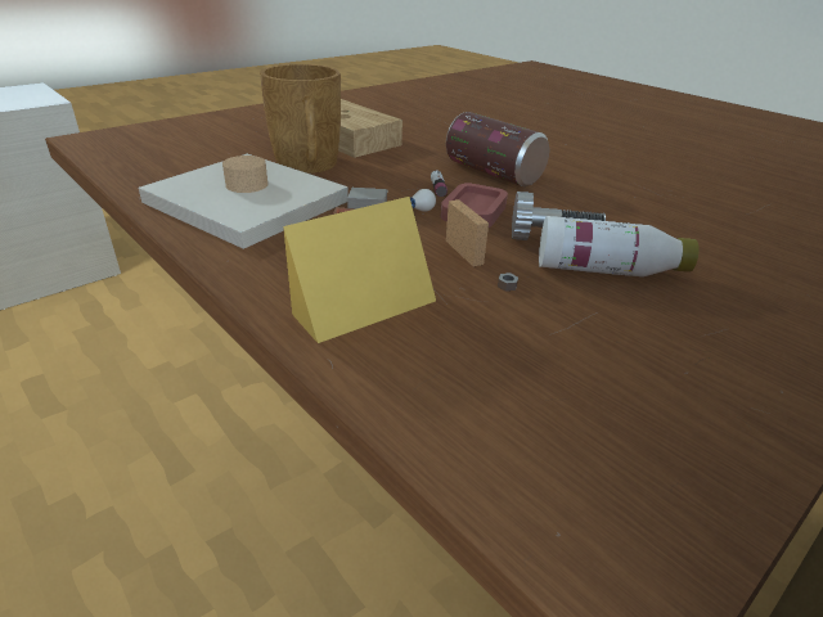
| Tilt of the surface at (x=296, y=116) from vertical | 2° |
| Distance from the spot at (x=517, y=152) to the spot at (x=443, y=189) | 9.8 cm |
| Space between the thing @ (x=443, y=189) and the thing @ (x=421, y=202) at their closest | 3.0 cm |
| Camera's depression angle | 34° |
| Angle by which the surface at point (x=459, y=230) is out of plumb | 0° |
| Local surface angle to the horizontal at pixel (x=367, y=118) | 0° |
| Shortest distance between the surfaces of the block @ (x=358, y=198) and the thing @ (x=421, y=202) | 1.8 cm |
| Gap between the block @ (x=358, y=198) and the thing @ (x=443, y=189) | 5.8 cm |
